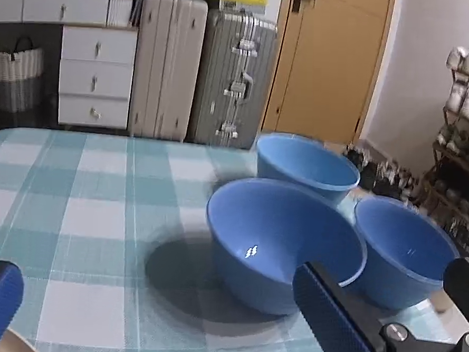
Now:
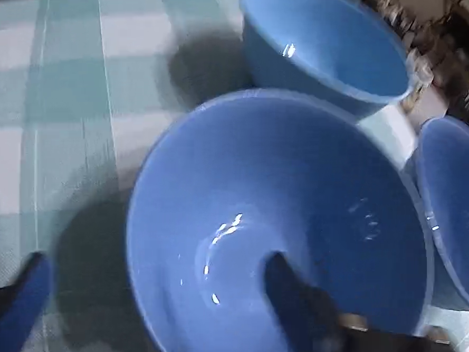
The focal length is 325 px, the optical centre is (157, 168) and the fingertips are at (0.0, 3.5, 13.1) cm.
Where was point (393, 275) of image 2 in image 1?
[346, 265]
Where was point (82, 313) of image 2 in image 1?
[164, 290]
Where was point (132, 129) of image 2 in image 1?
[192, 213]
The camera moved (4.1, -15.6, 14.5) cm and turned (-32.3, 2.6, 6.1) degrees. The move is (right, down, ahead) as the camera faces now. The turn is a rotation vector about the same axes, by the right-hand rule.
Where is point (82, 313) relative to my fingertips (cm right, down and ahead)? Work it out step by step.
Same point in image 1: (164, 290)
Lens distortion: significant, but it mostly cancels in the depth
Corrected for the turn = (164, 290) rotated by (32.3, -2.6, -6.1) degrees = (152, 100)
Parallax in y = 100 − 313 = -213 px
Pixels from centre = 100 − 168 = -68 px
Depth = (focal length × move down − pixels from centre × move ahead) / parallax = (325 × (-15.6) − (-68) × 14.5) / (-213) = (-5070 − (-986)) / (-213) = -4084 / (-213) = 19.2 cm
Right of the camera ≈ -4.9 cm
Down from the camera ≈ 9.4 cm
From the fingertips = (right, down, depth) − fingertips = (-4.9, 9.4, 19.2) − (0.0, 3.5, 13.1) = (-4.9, 5.9, 6.1) cm
Between the fingers? no
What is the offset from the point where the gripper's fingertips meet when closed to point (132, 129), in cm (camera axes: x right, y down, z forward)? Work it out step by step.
Same point in image 1: (192, 213)
Lens distortion: small
Corrected for the turn = (192, 213) rotated by (32.3, -2.6, -6.1) degrees = (174, 17)
Parallax in y = 17 − 129 = -112 px
Pixels from centre = 17 − 168 = -151 px
Depth = (focal length × move down − pixels from centre × move ahead) / parallax = (325 × (-15.6) − (-151) × 14.5) / (-112) = (-5070 − (-2189.5)) / (-112) = -2880.5 / (-112) = 25.7 cm
Right of the camera = (x − centre x) × depth / focal length = (132 − 157) × 25.7 / 325 = -2.0 cm
Down from the camera = (y − centre y) × depth / focal length = (129 − 168) × 25.7 / 325 = -3.1 cm
From the fingertips = (right, down, depth) − fingertips = (-2.0, -3.1, 25.7) − (0.0, 3.5, 13.1) = (-2.0, -6.6, 12.6) cm
Between the fingers? no
